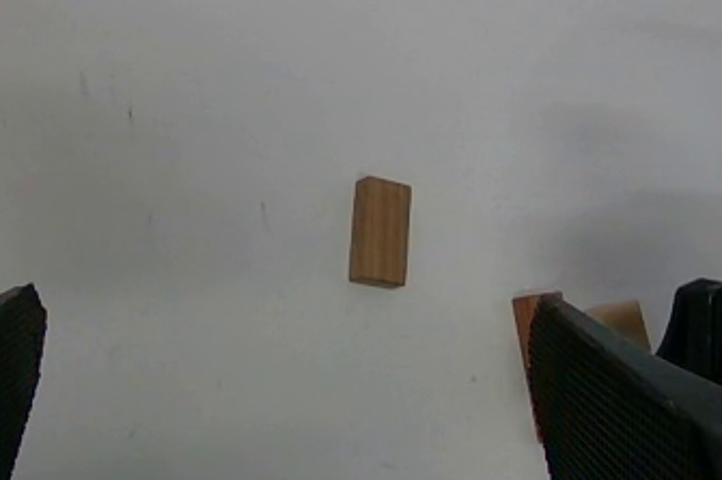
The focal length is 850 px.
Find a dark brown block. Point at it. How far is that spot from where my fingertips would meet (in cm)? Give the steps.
Where the fingertips would meet: at (280, 306), depth: about 14.9 cm
Dark brown block: at (382, 201), depth: about 48.4 cm
Forward = object depth - fingertip depth = 48.4 - 14.9 = 33.5 cm
Right of the fingertips: about 4.5 cm
Down from the fingertips: about -2.0 cm
Total distance = sqrt(forward^2 + right^2 + down^2) = sqrt(33.5^2 + 4.5^2 + (-2.0)^2) = 33.9 cm
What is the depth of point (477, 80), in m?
0.553
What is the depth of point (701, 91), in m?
0.655
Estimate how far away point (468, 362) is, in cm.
50.3
